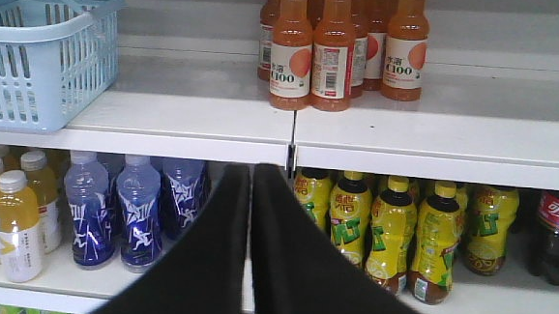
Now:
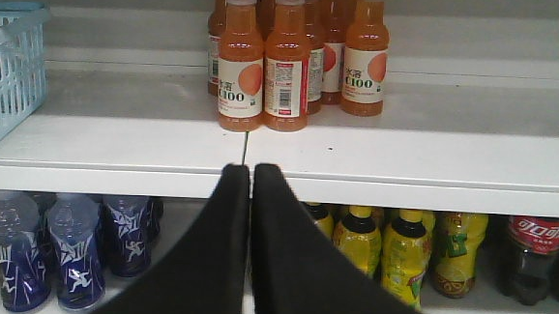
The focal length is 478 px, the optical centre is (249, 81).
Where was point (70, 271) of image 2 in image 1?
[134, 231]
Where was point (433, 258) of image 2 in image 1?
[465, 235]
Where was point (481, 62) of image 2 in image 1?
[517, 55]
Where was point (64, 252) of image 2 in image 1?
[130, 213]
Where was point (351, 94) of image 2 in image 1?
[391, 80]
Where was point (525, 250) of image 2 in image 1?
[555, 232]
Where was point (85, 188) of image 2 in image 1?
[153, 151]
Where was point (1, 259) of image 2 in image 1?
[75, 217]
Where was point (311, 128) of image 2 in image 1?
[354, 110]
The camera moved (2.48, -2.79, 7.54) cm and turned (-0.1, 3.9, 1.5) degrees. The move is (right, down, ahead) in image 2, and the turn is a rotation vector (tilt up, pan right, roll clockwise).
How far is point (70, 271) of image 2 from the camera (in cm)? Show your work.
Match in image 1: (134, 231)
Lens distortion: small
Corrected for the turn = (134, 231) rotated by (0.1, -3.9, -1.5) degrees = (103, 236)
Parallax in y = 236 - 271 = -35 px
Pixels from centre = 236 - 81 = 155 px
Depth = (focal length * move down - pixels from centre * move ahead) / parallax = (478 * (-2.79) - 155 * 7.54) / (-35) = (-1333.62 - 1168.7) / (-35) = -2502.32 / (-35) = 71.5 cm
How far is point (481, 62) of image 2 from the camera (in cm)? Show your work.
Match in image 1: (517, 55)
Lens distortion: small
Corrected for the turn = (517, 55) rotated by (0.1, -3.9, -1.5) degrees = (475, 49)
Parallax in y = 49 - 62 = -13 px
Pixels from centre = 49 - 81 = -32 px
Depth = (focal length * move down - pixels from centre * move ahead) / parallax = (478 * (-2.79) - (-32) * 7.54) / (-13) = (-1333.62 - (-241.28)) / (-13) = -1092.34 / (-13) = 84.0 cm
